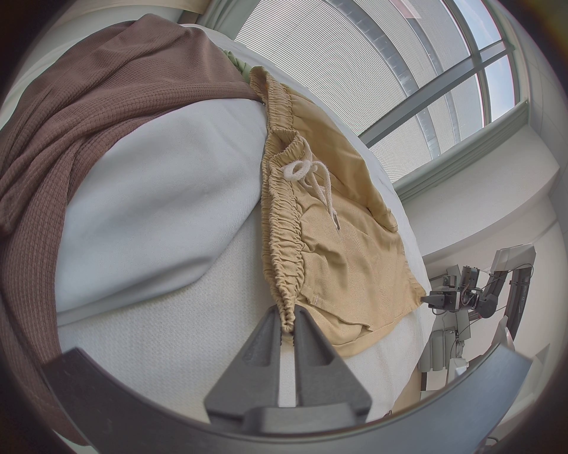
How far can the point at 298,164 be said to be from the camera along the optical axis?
5.51 inches

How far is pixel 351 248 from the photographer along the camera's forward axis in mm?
192

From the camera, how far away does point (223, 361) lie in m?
0.069

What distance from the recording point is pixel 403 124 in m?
1.003

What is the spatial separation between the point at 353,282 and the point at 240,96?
251 millimetres

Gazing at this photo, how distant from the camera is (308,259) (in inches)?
4.44

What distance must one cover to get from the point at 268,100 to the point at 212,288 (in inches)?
7.75

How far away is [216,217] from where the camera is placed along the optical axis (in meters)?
0.094

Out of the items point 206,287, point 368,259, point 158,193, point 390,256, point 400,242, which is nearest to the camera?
point 158,193

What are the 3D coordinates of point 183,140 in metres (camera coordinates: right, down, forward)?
(-0.060, -0.052, 0.073)

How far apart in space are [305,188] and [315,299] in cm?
10.6

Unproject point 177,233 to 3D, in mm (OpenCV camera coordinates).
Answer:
(-56, 4, 71)

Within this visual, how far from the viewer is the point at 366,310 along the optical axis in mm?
165

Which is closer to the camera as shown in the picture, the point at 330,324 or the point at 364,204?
the point at 330,324

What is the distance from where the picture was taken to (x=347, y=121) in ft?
3.767

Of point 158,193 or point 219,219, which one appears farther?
point 219,219

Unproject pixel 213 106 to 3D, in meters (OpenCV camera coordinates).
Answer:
(-0.056, -0.096, 0.096)

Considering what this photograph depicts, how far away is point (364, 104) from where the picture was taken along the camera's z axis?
991 millimetres

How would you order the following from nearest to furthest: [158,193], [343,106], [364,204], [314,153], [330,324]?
[158,193] → [330,324] → [314,153] → [364,204] → [343,106]

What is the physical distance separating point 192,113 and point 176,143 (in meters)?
0.029

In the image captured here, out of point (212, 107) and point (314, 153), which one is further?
point (314, 153)

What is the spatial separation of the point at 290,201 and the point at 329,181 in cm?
6.2
